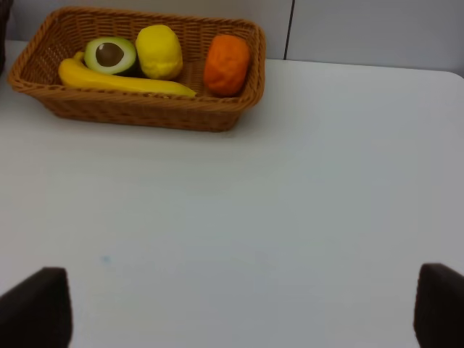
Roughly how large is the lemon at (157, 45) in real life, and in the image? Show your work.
Real size ~ 7.3 cm
Endpoints: (153, 25), (166, 79)
Apparent size = sqrt((166 - 153)**2 + (79 - 25)**2) = 56 px
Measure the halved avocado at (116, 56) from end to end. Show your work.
Real size ~ 6.9 cm
Endpoints: (84, 56), (136, 56)
Apparent size = 136 - 84 = 52 px
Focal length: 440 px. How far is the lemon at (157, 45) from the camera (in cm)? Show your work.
Depth = focal length * real size / apparent size = 440 * 7.3 / 56 = 57.4 cm
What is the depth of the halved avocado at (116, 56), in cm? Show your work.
Depth = focal length * real size / apparent size = 440 * 6.9 / 52 = 58.4 cm
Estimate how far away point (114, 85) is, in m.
0.533
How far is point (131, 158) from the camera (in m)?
0.522
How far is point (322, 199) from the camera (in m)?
0.490
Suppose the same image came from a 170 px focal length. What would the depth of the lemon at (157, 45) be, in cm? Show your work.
Depth = focal length * real size / apparent size = 170 * 7.3 / 56 = 22.2 cm
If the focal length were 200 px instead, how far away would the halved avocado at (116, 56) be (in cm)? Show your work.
Depth = focal length * real size / apparent size = 200 * 6.9 / 52 = 26.5 cm
